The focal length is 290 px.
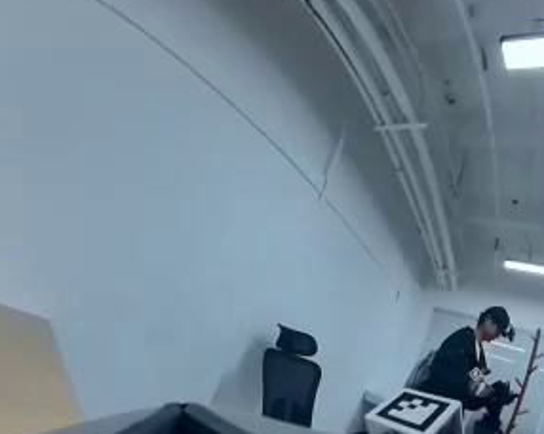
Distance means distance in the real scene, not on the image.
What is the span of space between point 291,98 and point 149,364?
70.12 inches

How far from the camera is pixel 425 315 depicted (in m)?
4.522

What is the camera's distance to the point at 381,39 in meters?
1.851

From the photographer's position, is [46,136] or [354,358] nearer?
[46,136]

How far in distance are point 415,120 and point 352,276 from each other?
4.367ft

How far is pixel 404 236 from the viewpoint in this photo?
349.1 cm

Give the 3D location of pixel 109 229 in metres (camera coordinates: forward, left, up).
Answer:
(1.037, 0.651, -0.037)

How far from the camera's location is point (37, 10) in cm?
78.3

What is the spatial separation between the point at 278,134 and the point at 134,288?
4.025ft

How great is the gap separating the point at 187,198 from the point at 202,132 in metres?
0.343

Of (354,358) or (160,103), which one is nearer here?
(160,103)

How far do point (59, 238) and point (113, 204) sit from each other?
0.261m

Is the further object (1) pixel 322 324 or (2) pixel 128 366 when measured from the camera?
(1) pixel 322 324

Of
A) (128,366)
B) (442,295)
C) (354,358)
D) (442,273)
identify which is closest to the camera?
(128,366)

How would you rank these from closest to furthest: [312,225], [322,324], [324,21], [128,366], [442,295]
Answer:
[128,366], [324,21], [312,225], [322,324], [442,295]

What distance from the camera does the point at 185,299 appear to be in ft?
4.333

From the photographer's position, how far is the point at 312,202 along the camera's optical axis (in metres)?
2.063

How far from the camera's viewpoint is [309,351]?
1649 millimetres

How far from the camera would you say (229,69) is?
1.497m

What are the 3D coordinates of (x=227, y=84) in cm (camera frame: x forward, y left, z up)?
(148.7, 20.5, 70.5)

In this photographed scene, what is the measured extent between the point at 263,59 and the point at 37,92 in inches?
50.08

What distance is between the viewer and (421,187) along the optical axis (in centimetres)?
261.2

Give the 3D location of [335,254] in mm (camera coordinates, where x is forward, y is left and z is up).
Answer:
(2328, -504, -282)
